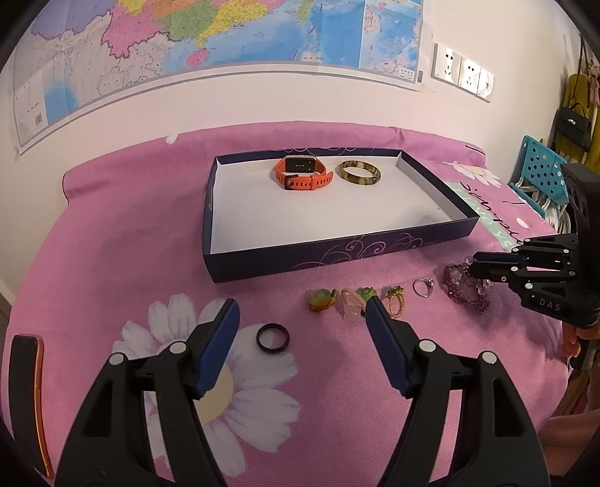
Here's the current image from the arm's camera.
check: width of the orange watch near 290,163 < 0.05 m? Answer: no
